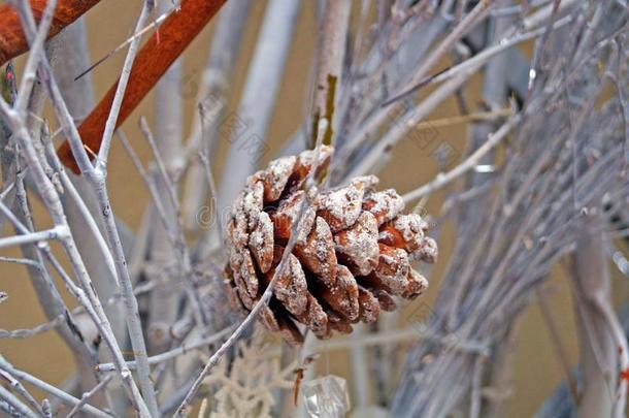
[request] is the pine cone @ (323, 251) thinner than 1 in across
[reply] no
[request] Report the depth value at the pine cone @ (323, 251). Tell me briefly.
[reply] Depth: 13.2 in.
